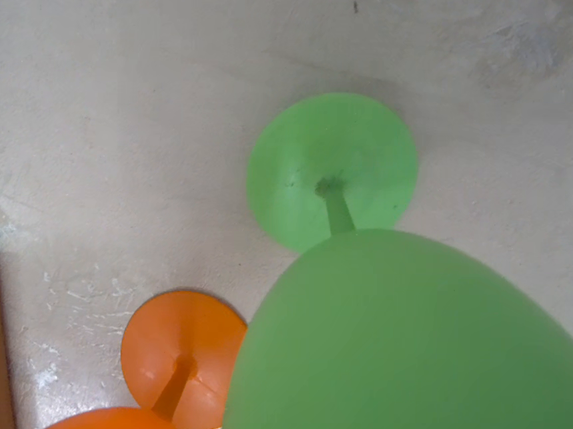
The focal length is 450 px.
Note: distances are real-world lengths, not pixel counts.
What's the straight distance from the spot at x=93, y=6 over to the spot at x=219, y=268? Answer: 5.4in
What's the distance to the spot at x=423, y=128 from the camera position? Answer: 8.6in
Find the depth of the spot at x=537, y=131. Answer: 8.6in
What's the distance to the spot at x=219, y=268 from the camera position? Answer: 9.0in
